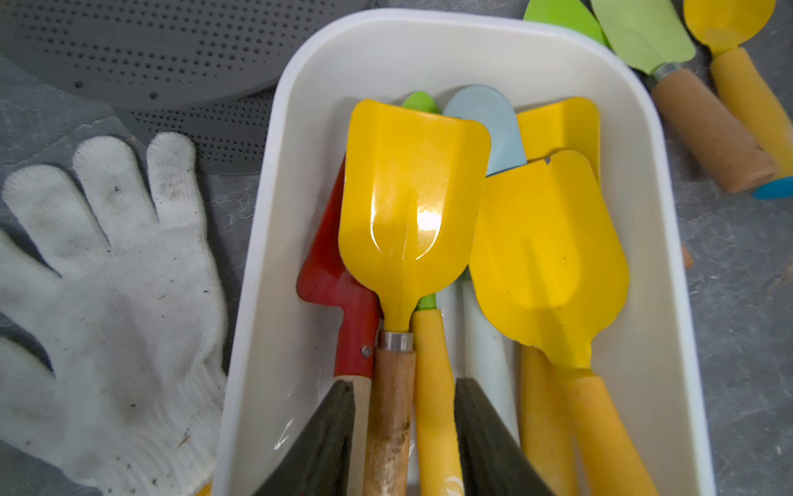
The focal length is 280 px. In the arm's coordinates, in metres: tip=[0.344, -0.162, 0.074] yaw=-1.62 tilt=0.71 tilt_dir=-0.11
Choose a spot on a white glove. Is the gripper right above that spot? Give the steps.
White glove: at (107, 279)
Spot straight below the gripper: (397, 375)
Offset right in the image ~ -0.157 m
Offset up in the image ~ 0.042 m
Image right, in the arm's axes = (cos(yaw), sin(yaw)) = (cos(-1.62), sin(-1.62)) = (-0.049, -0.999)
Image up, in the arm's axes = (-sin(yaw), cos(yaw)) = (0.999, -0.049)
Move = offset right * image right + offset up * image up = -0.157 * (-0.049, -0.999) + 0.042 * (0.999, -0.049) = (0.050, 0.155) m
Target = tip + move = (0.344, -0.162) + (0.050, 0.155) = (0.394, -0.007) m
Length of the move = sqrt(0.050**2 + 0.155**2) = 0.163 m
Lined up (within 0.02 m)? 0.163 >= 0.02, so no
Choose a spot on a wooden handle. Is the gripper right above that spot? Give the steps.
Wooden handle: at (392, 405)
Spot straight below the gripper: (397, 375)
Offset right in the image ~ -0.002 m
Offset up in the image ~ -0.011 m
Image right, in the arm's axes = (cos(yaw), sin(yaw)) = (cos(-1.62), sin(-1.62)) = (-0.049, -0.999)
Image up, in the arm's axes = (-sin(yaw), cos(yaw)) = (0.999, -0.049)
Move = offset right * image right + offset up * image up = -0.002 * (-0.049, -0.999) + (-0.011) * (0.999, -0.049) = (-0.011, 0.003) m
Target = tip + move = (0.344, -0.162) + (-0.011, 0.003) = (0.333, -0.159) m
Length of the move = sqrt((-0.011)**2 + 0.003**2) = 0.011 m
Lined up (within 0.02 m)? 0.011 < 0.02, so yes
